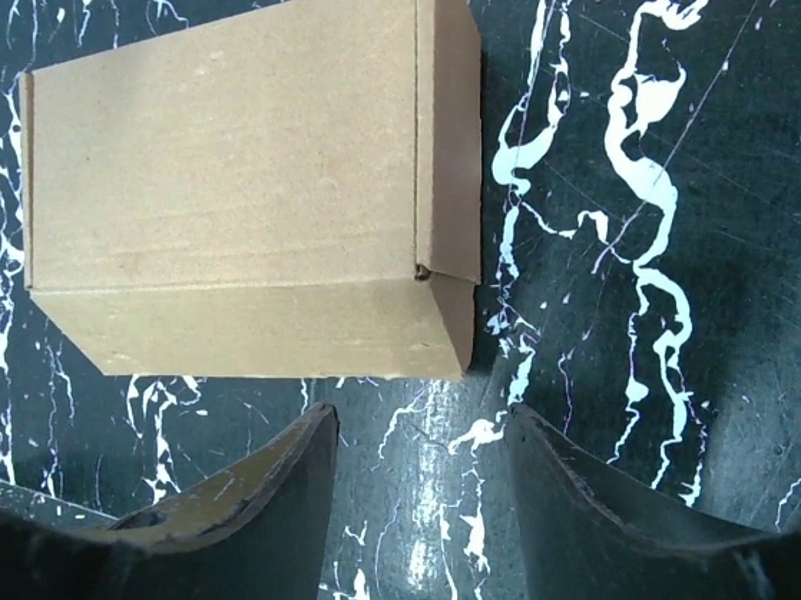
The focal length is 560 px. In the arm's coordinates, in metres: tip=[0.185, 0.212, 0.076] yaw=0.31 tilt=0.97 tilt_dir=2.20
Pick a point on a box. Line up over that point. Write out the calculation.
Box: at (254, 182)
Spot straight below the gripper: (497, 406)
Gap right in the picture: about -0.064 m
Gap up in the picture: about 0.075 m
Picture right, in the arm's axes = (cos(yaw), sin(yaw)) = (cos(0.31), sin(0.31)) = (0.952, 0.305)
Picture up, in the arm's axes = (-sin(yaw), cos(yaw)) = (-0.305, 0.952)
Move = gap right * picture right + gap up * picture up = -0.064 * (0.952, 0.305) + 0.075 * (-0.305, 0.952) = (-0.084, 0.052) m
Target = tip + move = (0.185, 0.212) + (-0.084, 0.052) = (0.101, 0.264) m
Length of the move = sqrt((-0.084)^2 + 0.052^2) = 0.099 m
Lined up before the move (within 0.02 m)? 0.099 >= 0.02, so no
